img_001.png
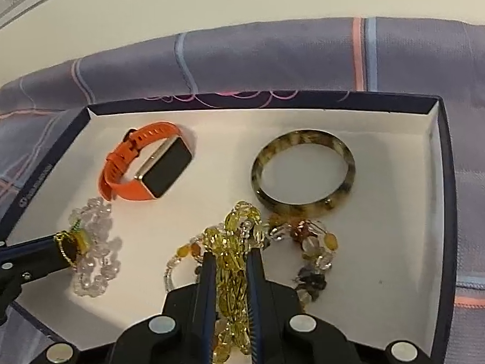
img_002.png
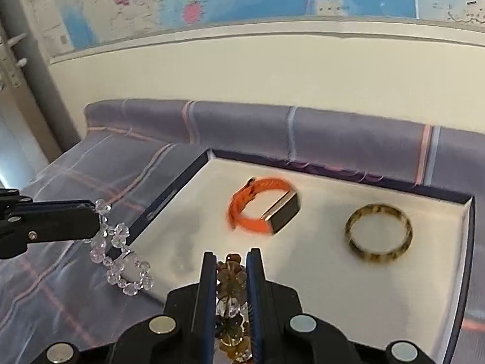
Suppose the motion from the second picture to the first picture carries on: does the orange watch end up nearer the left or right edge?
Left
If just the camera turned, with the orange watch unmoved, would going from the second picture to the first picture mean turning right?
Yes
